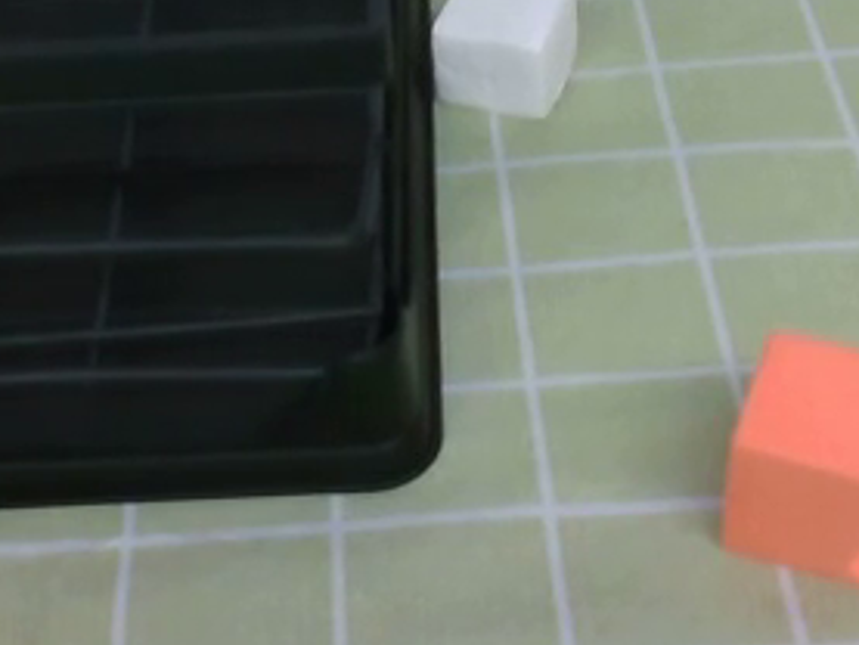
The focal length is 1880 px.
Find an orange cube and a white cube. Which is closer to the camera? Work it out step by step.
Orange cube: pixel (829, 454), depth ≈ 41.0 cm
White cube: pixel (503, 38), depth ≈ 56.3 cm
Depths: 41.0 < 56.3
Closer to the camera: orange cube
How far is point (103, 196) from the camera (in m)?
0.548
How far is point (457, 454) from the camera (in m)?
0.472
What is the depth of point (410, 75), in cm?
53.7
